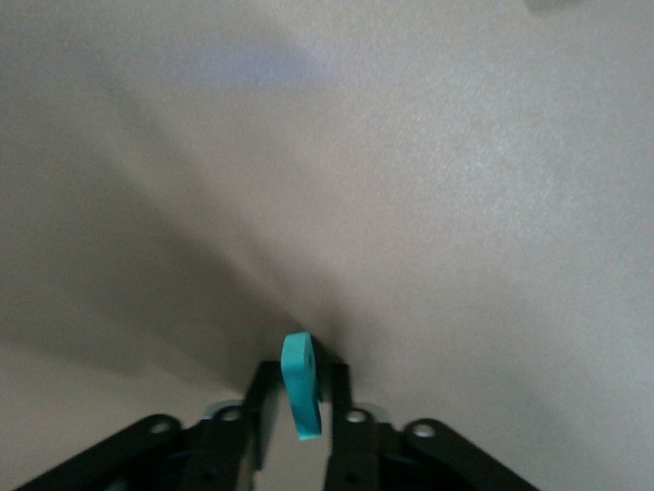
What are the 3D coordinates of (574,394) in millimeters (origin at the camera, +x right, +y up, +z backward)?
(100, -59, -160)

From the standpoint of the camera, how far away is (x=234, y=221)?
0.436 ft

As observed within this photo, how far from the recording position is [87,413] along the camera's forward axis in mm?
156

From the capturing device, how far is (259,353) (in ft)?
0.490

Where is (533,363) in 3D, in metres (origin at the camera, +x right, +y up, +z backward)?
(0.080, -0.045, -0.155)

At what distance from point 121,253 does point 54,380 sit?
0.202 ft

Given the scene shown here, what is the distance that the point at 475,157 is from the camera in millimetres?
128

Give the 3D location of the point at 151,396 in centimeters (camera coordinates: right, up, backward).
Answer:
(-7.0, -5.7, -15.4)

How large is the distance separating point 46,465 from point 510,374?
19.4 centimetres

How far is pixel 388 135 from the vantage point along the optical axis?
12.6 centimetres

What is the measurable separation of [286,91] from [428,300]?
0.086 m

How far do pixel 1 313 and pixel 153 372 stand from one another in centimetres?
5.7

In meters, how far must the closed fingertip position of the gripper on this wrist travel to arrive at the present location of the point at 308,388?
0.042

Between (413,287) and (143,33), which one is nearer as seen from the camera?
(143,33)

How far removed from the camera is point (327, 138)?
12.5cm

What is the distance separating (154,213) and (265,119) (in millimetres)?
48

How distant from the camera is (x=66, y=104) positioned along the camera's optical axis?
0.120m

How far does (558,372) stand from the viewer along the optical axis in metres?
0.157

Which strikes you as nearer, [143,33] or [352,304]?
[143,33]

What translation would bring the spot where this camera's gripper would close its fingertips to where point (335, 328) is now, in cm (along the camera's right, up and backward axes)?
(1.2, 3.3, 1.7)

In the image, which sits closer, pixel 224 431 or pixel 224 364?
pixel 224 431

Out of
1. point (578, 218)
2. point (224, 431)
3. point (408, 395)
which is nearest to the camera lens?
point (224, 431)

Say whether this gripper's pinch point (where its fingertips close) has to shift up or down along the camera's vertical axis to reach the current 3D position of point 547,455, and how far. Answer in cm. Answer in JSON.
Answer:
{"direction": "down", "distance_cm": 2.7}

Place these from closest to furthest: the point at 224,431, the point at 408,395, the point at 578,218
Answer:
the point at 224,431 → the point at 578,218 → the point at 408,395

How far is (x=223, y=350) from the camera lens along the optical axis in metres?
0.149

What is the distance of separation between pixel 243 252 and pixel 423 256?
0.205 feet

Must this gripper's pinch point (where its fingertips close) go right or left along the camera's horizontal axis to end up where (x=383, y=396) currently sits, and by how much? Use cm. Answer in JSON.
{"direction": "right", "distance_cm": 3.2}
